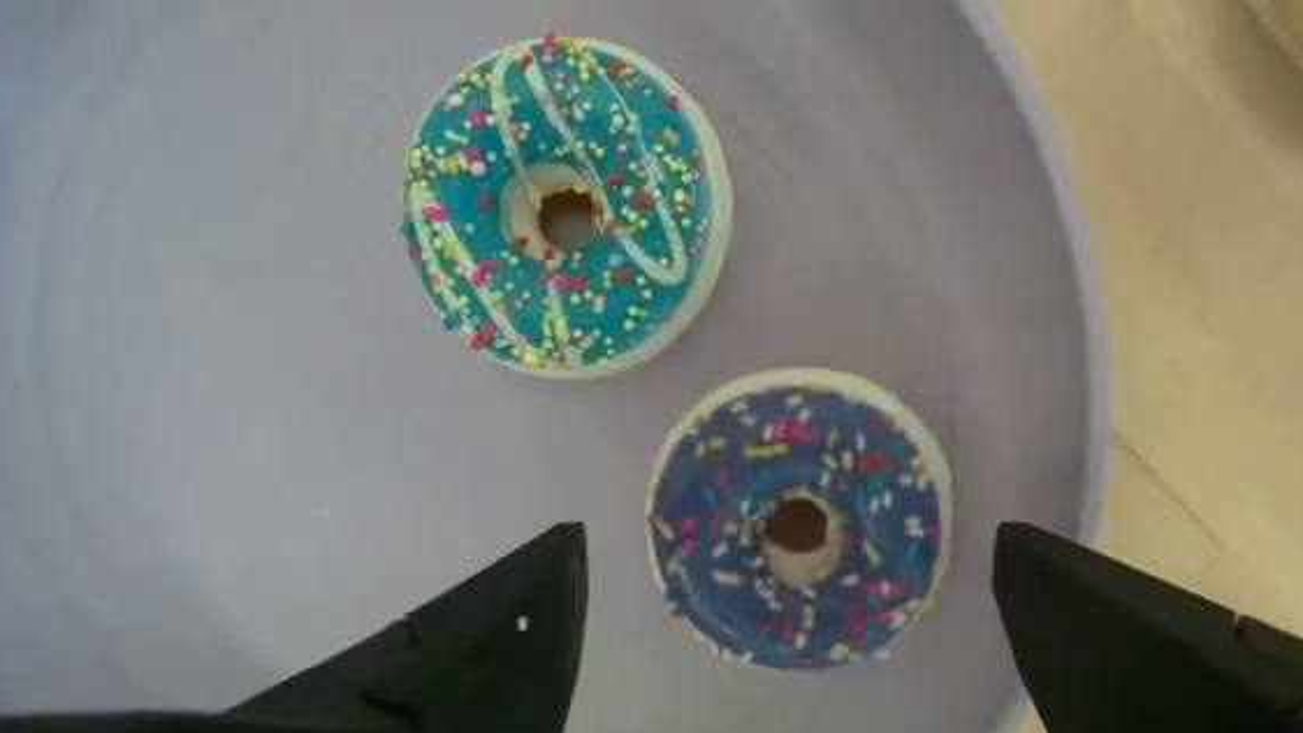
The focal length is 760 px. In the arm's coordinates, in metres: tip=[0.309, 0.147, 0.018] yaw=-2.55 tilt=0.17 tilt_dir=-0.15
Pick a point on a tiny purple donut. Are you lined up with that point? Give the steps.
Tiny purple donut: at (798, 523)
Where the gripper would land: (796, 557)
Gap right in the picture ≈ 0.000 m
Gap up in the picture ≈ 0.005 m
Picture right, in the arm's axes = (cos(yaw), sin(yaw)) = (cos(-2.55), sin(-2.55)) = (-0.830, -0.558)
Picture up, in the arm's axes = (-sin(yaw), cos(yaw)) = (0.558, -0.830)
Move = gap right · picture right + gap up · picture up = 0.000 · (-0.830, -0.558) + 0.005 · (0.558, -0.830) = (0.003, -0.004) m
Target = tip + move = (0.309, 0.147) + (0.003, -0.004) = (0.312, 0.143) m
Distance to move = √(0.003² + (-0.004)²) = 0.005 m
Lined up (within 0.02 m)? 0.005 < 0.02, so yes
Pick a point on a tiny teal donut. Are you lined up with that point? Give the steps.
Tiny teal donut: at (566, 207)
Where the gripper would land: (796, 557)
Gap right in the picture ≈ -0.035 m
Gap up in the picture ≈ 0.049 m
Picture right, in the arm's axes = (cos(yaw), sin(yaw)) = (cos(-2.55), sin(-2.55)) = (-0.830, -0.558)
Picture up, in the arm's axes = (-sin(yaw), cos(yaw)) = (0.558, -0.830)
Move = gap right · picture right + gap up · picture up = -0.035 · (-0.830, -0.558) + 0.049 · (0.558, -0.830) = (0.056, -0.021) m
Target = tip + move = (0.309, 0.147) + (0.056, -0.021) = (0.365, 0.126) m
Distance to move = √(0.056² + (-0.021)²) = 0.060 m
Lined up (within 0.02 m)? 0.060 ≥ 0.02, so no
